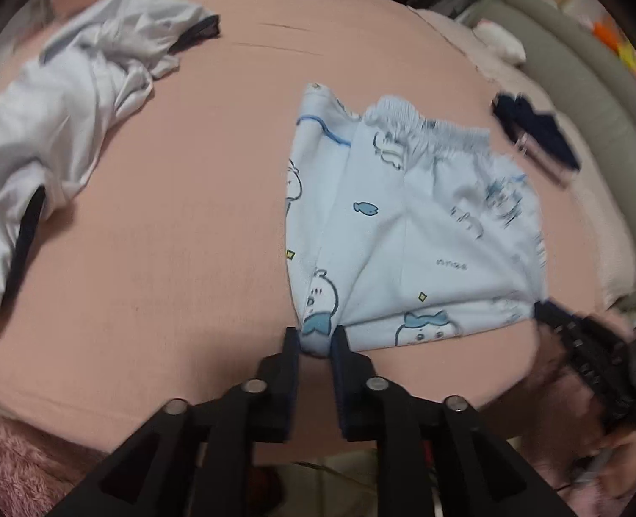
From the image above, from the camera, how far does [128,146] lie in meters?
0.129

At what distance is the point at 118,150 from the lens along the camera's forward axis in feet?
0.414

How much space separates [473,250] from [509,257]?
0.143 ft

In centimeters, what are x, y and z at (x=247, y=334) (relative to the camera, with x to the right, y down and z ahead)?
(-3.2, 3.4, 11.4)

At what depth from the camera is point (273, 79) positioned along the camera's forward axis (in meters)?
0.190

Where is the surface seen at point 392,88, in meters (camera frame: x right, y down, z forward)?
(0.084, -0.190, 0.240)

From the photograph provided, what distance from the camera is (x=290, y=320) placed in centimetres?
12.2

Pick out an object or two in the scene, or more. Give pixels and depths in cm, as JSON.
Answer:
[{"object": "pink bed sheet", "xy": [168, 241], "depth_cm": 11.8}, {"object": "pale blue pajama pants", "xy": [406, 224], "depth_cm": 14.2}]

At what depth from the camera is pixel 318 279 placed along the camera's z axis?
0.391ft

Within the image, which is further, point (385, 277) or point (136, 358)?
point (385, 277)

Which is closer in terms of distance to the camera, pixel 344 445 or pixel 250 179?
pixel 344 445

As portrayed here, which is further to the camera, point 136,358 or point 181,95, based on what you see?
point 181,95

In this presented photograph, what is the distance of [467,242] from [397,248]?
54 millimetres

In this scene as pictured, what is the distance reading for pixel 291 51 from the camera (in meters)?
0.221

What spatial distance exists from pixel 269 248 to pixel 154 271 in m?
0.060

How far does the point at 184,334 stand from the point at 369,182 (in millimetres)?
124

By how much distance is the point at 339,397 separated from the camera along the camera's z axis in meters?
0.076

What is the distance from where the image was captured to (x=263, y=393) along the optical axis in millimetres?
70
